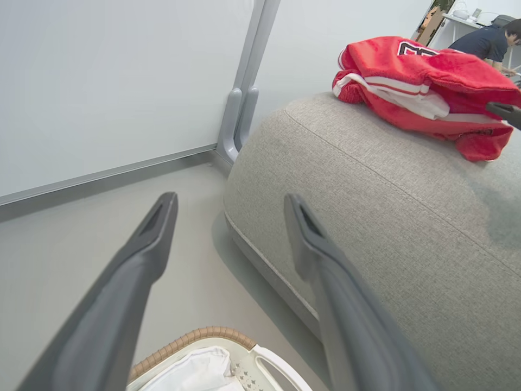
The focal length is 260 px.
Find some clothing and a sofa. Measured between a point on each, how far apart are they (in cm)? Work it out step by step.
Clothing: pixel (424, 86), depth ≈ 30.3 cm
Sofa: pixel (392, 228), depth ≈ 29.6 cm
Offset across the image ≈ 17.4 cm
Depth offset = 30.3 − 29.6 = 0.7 cm
Distance = √(offset across the image² + depth offset²) = √(17.4² + 0.7²) = 17.4 cm
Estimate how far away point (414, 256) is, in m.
0.282
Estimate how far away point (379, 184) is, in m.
0.310
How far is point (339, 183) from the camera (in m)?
0.330
